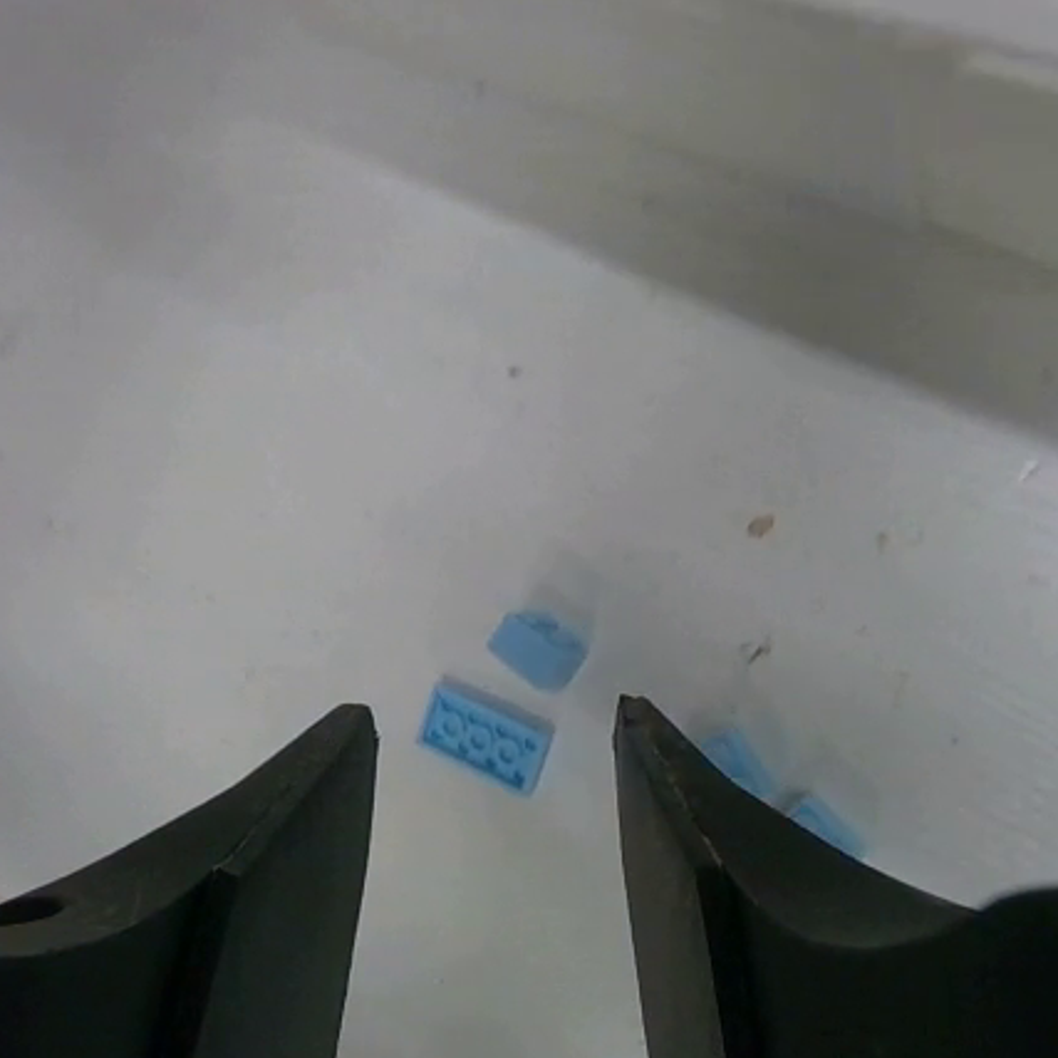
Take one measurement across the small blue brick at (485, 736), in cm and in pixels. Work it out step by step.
Physical size ≈ 1.7 cm
Opposite edges: (471, 765), (503, 701)
Size in the image = √((503 − 471)² + (765 − 701)²) = 72 px
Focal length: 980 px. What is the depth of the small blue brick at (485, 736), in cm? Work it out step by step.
Depth = focal length × physical size ÷ size in the image = 980 × 1.7 ÷ 72 = 23.1 cm
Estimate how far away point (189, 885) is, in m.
0.080
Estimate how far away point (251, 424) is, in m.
0.267
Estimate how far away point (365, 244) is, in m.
0.252
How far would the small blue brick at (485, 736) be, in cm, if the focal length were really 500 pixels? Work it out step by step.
Depth = focal length × physical size ÷ size in the image = 500 × 1.7 ÷ 72 = 11.8 cm
